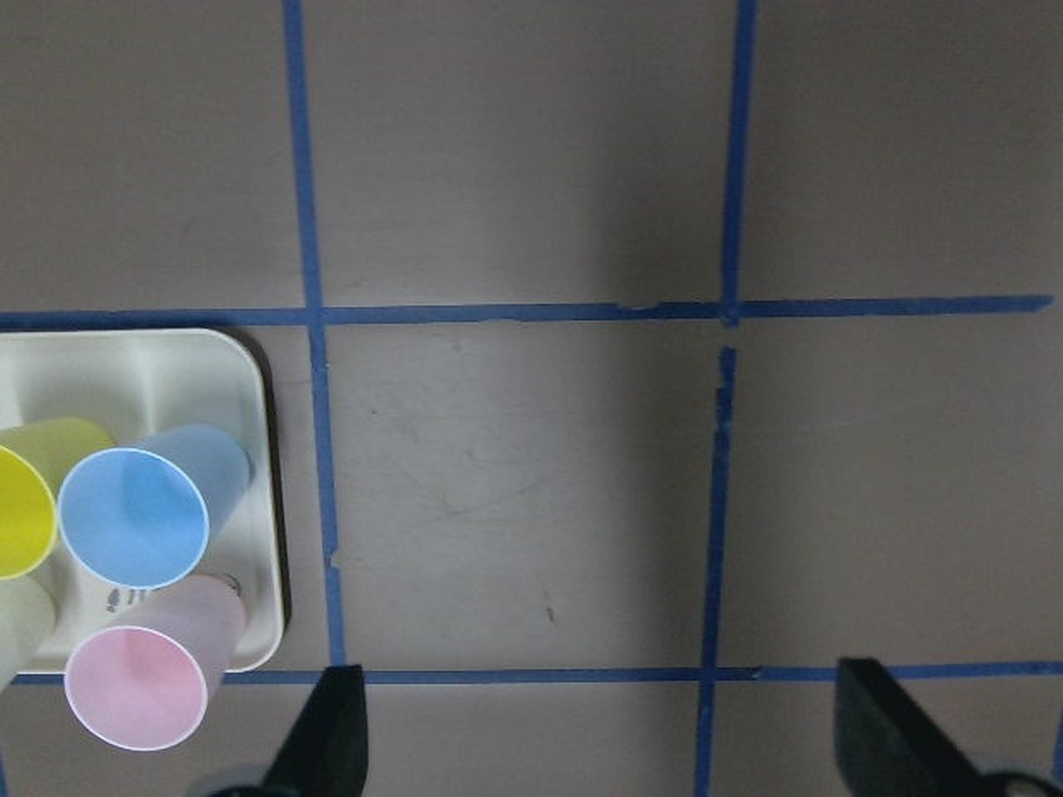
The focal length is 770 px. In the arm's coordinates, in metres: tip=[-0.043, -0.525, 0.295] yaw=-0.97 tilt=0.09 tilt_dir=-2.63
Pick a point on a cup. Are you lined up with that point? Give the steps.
Cup: at (145, 505)
Spot straight below the gripper: (564, 397)
Error right in the image ≈ -0.235 m
Error up in the image ≈ -0.047 m
Image right, in the arm's axes = (cos(yaw), sin(yaw)) = (cos(-0.97), sin(-0.97)) = (0.565, -0.825)
Image up, in the arm's axes = (-sin(yaw), cos(yaw)) = (0.825, 0.565)
Move = error right × image right + error up × image up = -0.235 × (0.565, -0.825) + (-0.047) × (0.825, 0.565) = (-0.172, 0.167) m
Goal = tip + move = (-0.043, -0.525) + (-0.172, 0.167) = (-0.215, -0.358) m
Distance to move = √((-0.172)² + 0.167²) = 0.240 m
Lined up (within 0.02 m)? 0.240 ≥ 0.02, so no
